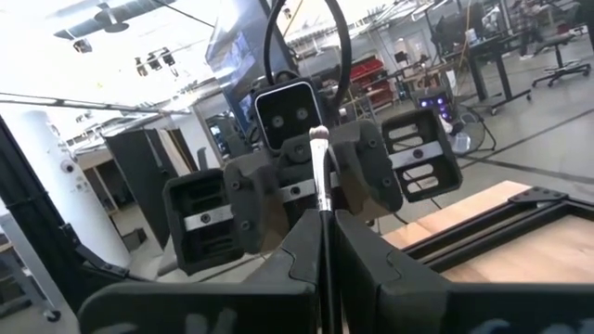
Input: How far is the point at (217, 233) from me, looking through this camera?
Output: 0.19 meters.
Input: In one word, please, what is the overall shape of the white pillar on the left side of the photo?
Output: Cylindrical
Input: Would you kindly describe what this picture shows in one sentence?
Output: A dark gripper holds a slim, upright brush-like object in front of another black robotic gripper with a camera-like module, in a bright workshop with desks, chairs and equipment in the background.
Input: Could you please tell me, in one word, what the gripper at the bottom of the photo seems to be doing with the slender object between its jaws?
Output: Holding
